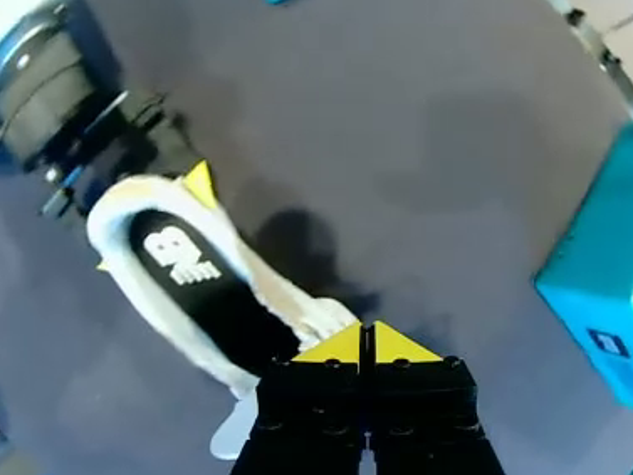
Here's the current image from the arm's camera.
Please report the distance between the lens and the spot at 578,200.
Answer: 35 centimetres
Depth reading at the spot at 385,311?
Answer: 33 centimetres
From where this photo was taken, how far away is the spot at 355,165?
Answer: 31 centimetres
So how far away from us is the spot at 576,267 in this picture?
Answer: 30 centimetres
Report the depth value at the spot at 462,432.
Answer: 7 centimetres
